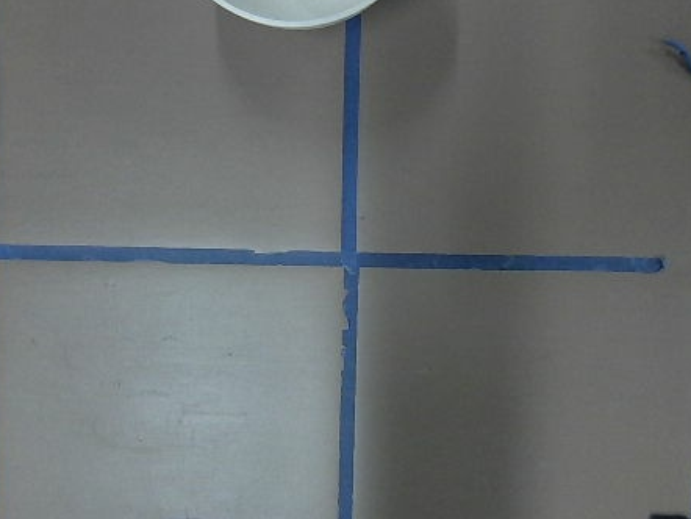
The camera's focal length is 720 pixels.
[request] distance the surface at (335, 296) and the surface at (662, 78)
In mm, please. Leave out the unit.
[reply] 256
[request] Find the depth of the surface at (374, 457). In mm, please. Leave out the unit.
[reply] 487
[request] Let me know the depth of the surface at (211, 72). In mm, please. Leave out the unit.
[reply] 473
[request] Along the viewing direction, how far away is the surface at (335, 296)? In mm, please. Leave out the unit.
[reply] 481
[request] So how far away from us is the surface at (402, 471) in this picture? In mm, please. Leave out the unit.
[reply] 488
